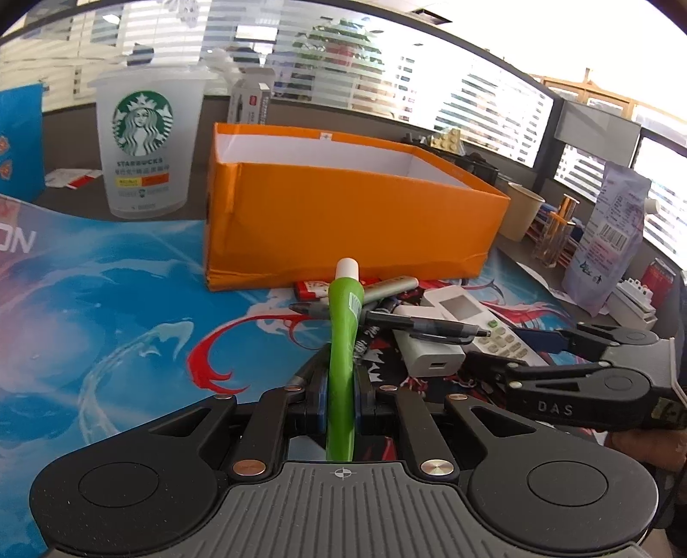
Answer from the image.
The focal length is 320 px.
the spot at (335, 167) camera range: 16.1 inches
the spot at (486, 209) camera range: 11.5 inches
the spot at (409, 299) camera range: 11.1 inches
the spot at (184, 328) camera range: 7.9 inches
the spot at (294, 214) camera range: 8.8 inches
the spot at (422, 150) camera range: 16.6 inches
